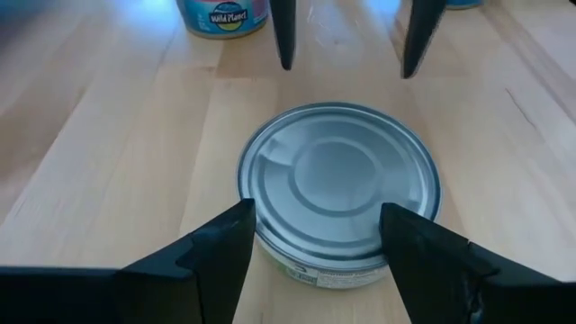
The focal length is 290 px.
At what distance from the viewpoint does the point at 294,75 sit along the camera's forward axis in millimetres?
176

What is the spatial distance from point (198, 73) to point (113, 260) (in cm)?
11.4

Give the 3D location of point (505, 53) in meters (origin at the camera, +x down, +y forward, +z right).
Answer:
(-0.071, 0.184, 0.137)

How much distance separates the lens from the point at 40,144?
15.0cm

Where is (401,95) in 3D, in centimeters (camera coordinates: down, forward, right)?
(-3.9, 16.4, 6.3)

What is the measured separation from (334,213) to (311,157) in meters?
0.026

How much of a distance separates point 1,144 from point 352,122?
17.9cm

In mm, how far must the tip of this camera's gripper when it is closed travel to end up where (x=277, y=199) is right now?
16

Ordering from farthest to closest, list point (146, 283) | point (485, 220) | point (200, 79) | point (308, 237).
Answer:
point (200, 79), point (485, 220), point (308, 237), point (146, 283)

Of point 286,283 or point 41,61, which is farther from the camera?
point 41,61

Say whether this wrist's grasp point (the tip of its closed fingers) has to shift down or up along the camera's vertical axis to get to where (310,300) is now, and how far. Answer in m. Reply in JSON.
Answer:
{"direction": "down", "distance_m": 0.032}

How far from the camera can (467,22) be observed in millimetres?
203

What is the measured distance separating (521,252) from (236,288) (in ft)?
0.372

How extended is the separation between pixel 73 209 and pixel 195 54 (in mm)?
115

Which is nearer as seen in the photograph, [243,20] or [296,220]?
[296,220]

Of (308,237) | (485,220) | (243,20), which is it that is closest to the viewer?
(308,237)

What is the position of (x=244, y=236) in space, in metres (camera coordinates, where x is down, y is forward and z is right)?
(0.021, 0.088, -0.014)

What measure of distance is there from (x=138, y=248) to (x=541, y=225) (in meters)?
0.169

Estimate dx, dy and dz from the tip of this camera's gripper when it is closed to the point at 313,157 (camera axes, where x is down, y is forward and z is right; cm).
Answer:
(-2.2, 1.1, 0.0)

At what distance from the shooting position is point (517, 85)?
168 millimetres

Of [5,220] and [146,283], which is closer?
[146,283]

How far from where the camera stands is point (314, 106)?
13.3 cm

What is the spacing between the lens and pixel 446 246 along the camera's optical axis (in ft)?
0.234

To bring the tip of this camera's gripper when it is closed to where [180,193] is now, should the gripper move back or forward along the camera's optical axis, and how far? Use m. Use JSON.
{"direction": "forward", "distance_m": 0.023}

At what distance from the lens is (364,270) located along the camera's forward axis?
0.314ft

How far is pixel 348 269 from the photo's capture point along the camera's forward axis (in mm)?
96

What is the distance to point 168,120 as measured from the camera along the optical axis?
157 millimetres
